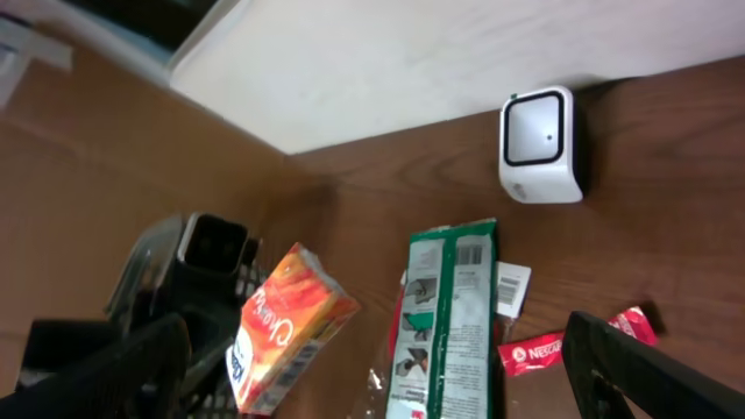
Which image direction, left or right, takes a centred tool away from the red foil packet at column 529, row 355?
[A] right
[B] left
B
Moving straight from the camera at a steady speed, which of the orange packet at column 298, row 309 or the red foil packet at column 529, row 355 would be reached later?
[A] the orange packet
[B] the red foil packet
B
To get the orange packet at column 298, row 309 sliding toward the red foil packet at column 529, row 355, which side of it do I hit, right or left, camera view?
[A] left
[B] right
A
